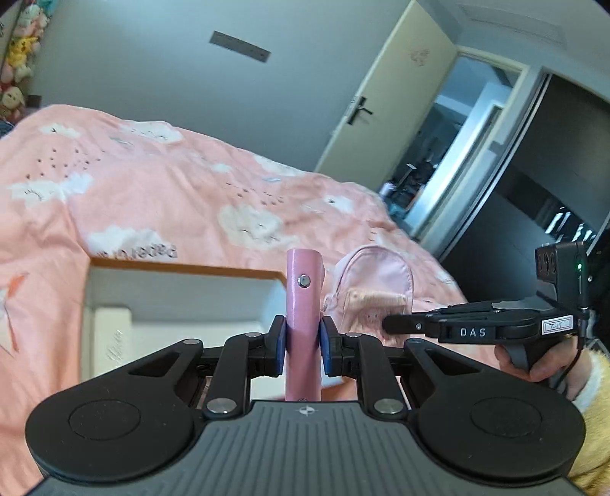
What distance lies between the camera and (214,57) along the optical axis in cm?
126.0

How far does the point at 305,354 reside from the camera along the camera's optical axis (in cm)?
12.3

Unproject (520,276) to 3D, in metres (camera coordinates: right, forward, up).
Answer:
(1.325, 1.375, -0.128)

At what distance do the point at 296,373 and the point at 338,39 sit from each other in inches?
76.45

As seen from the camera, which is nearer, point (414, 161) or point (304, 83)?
point (304, 83)

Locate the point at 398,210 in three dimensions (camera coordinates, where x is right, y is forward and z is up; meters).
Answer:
(1.217, 3.530, 0.604)

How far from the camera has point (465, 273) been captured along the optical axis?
1.737 meters

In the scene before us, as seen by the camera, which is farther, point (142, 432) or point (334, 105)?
point (334, 105)

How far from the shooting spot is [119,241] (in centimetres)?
37.9

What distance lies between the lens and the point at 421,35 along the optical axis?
148.0cm

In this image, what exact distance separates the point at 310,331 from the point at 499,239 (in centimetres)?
189.7

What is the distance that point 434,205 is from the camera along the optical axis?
2.854m

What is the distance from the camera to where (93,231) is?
1.193 ft

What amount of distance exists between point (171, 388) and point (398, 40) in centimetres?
221.1

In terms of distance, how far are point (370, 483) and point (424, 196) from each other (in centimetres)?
338.4

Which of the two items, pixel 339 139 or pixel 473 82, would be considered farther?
pixel 473 82

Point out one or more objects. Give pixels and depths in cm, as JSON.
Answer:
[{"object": "wallet", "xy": [303, 290], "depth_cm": 12.8}]

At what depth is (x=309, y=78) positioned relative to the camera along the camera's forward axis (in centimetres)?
154.9
